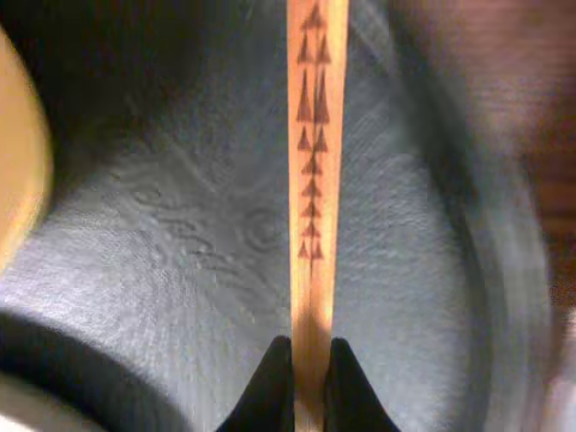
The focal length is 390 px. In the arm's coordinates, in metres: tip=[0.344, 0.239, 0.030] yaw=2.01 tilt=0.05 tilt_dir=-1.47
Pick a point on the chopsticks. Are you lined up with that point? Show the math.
Chopsticks: pixel (315, 180)
Spot straight below the gripper: (307, 357)
Gap right in the image ~ 0.001 m
Gap up in the image ~ 0.050 m
Image right, in the arm's axes = (cos(yaw), sin(yaw)) = (cos(2.01), sin(2.01)) = (-0.425, 0.905)
Image up, in the arm's axes = (-sin(yaw), cos(yaw)) = (-0.905, -0.425)
Move = gap right * image right + gap up * image up = 0.001 * (-0.425, 0.905) + 0.050 * (-0.905, -0.425) = (-0.046, -0.020) m
Goal = tip + move = (0.344, 0.239) + (-0.046, -0.020) = (0.298, 0.219) m
Length of the move = sqrt((-0.046)**2 + (-0.020)**2) = 0.050 m
Lined up (within 0.02 m)? 0.050 >= 0.02, so no
